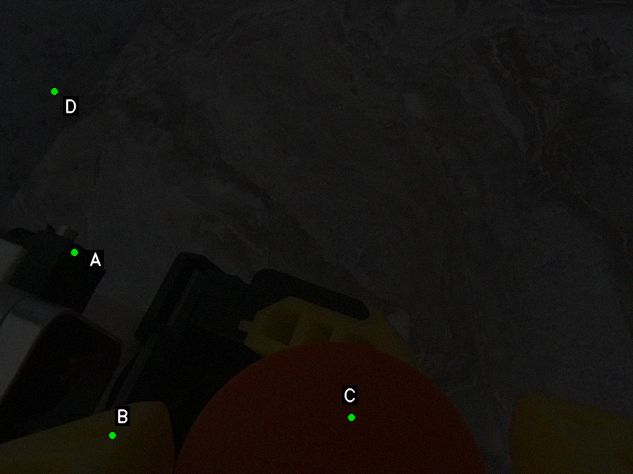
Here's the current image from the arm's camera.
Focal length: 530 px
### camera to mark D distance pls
27.8 inches

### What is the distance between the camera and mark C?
3.2 inches

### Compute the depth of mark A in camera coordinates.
5.2 inches

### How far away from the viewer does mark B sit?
3.1 inches

